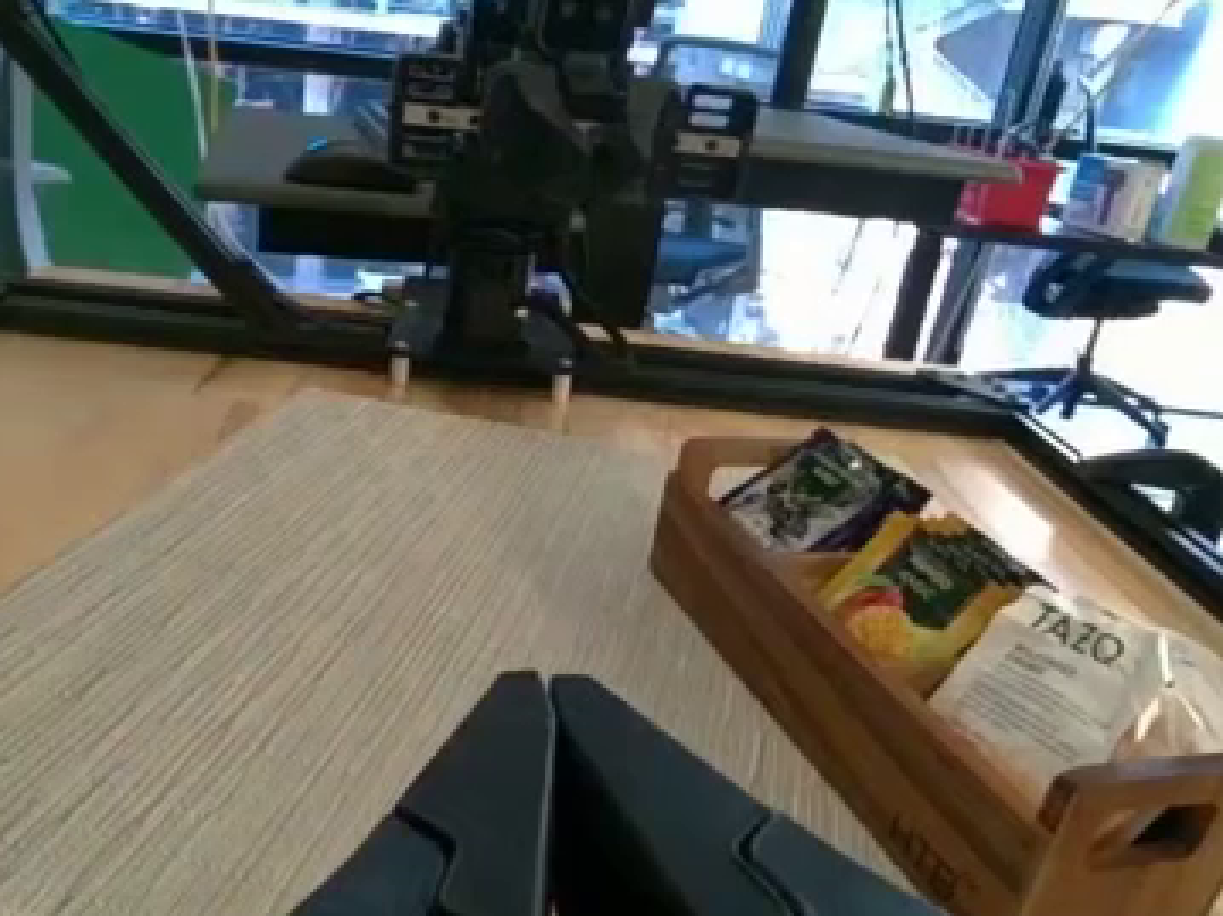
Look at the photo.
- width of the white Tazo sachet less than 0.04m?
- No.
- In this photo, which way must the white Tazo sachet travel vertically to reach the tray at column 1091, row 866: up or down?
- Down.
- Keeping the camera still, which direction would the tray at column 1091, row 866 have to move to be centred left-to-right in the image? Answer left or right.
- Left.
